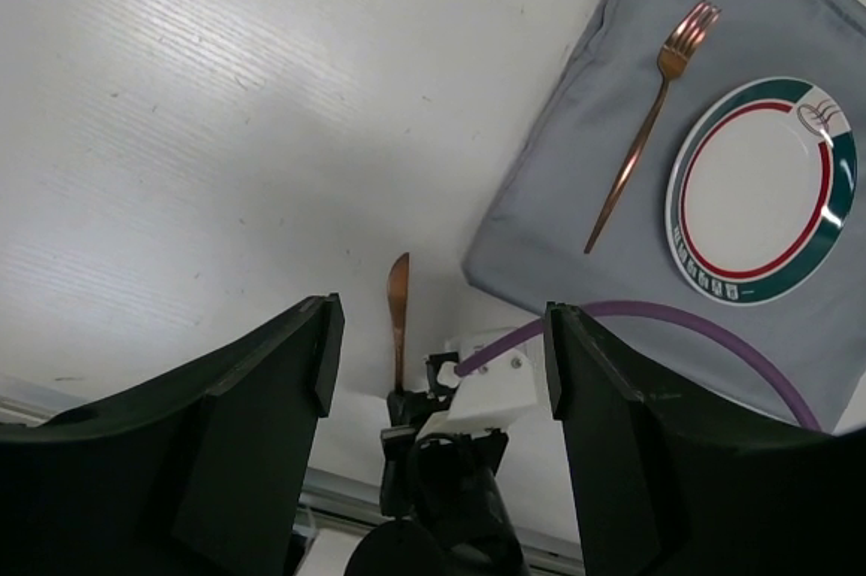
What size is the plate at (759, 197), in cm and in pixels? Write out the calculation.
Real size ≈ 20.4 cm
Edge pixels: (707, 296), (813, 85)
Size in pixels = √((813 − 707)² + (296 − 85)²) = 236 px
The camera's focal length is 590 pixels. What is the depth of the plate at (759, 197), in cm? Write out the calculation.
Distance from the camera = focal length × real size ÷ size in pixels = 590 × 20.4 ÷ 236 = 51.0 cm
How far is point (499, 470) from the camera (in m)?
0.52
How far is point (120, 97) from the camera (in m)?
0.37
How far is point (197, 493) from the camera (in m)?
0.08
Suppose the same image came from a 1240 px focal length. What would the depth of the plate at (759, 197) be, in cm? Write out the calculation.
Distance from the camera = focal length × real size ÷ size in pixels = 1240 × 20.4 ÷ 236 = 107.2 cm
